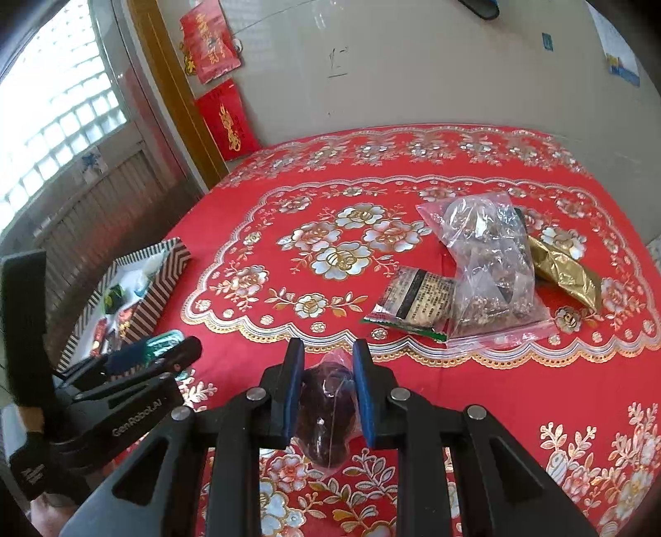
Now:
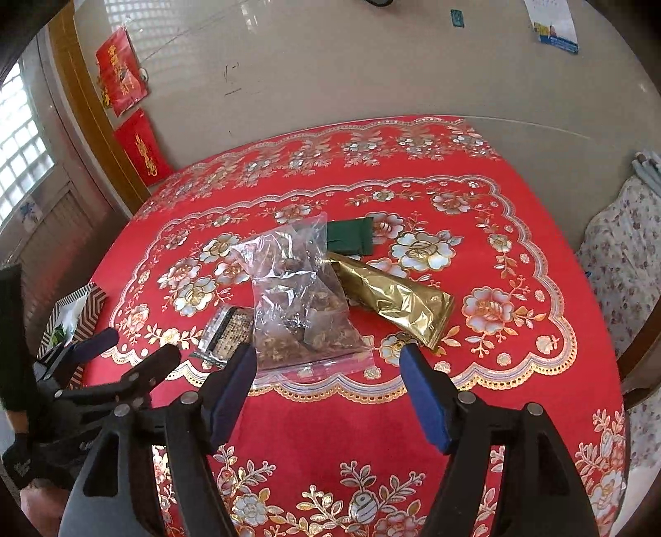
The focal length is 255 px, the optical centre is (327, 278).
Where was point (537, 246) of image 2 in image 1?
[633, 252]
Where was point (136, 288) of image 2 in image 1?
[241, 249]
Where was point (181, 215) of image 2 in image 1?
[290, 183]
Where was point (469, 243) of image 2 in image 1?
[592, 243]
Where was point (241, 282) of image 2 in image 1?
[404, 250]
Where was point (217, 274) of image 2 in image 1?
[368, 240]
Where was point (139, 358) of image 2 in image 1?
[257, 327]
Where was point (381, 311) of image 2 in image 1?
[562, 283]
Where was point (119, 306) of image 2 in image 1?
[214, 267]
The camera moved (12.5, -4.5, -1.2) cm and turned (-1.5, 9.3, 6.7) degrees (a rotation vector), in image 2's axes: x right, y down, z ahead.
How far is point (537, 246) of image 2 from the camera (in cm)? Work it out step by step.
Same point in image 1: (633, 252)
Lens distortion: too large to triangulate
Estimated depth ~ 20.1 cm
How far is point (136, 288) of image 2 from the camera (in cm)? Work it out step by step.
Same point in image 1: (241, 249)
Lens distortion: too large to triangulate
Estimated depth ~ 30.9 cm
